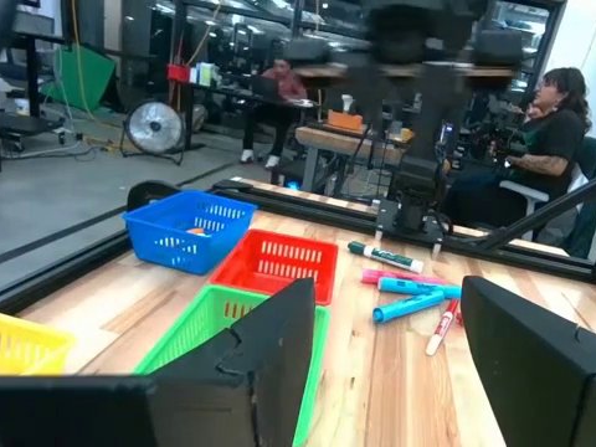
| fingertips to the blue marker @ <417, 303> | Right: 66 mm / down: 203 mm / forward: 340 mm. |
